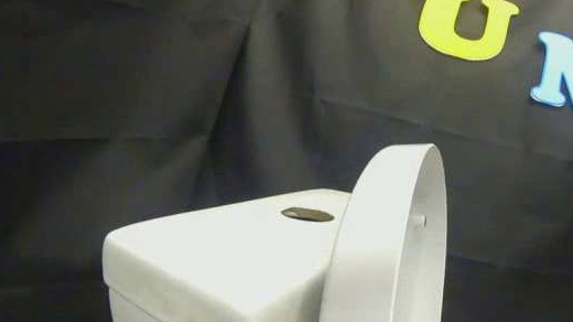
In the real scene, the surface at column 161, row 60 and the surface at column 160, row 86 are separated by 79 mm, point to point.
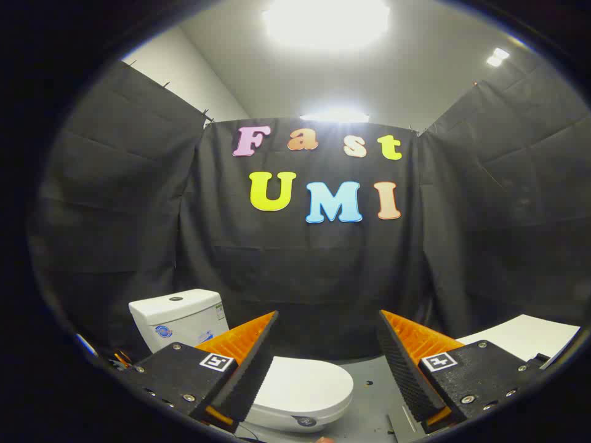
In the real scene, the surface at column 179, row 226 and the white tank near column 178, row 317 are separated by 964 mm, point to point.
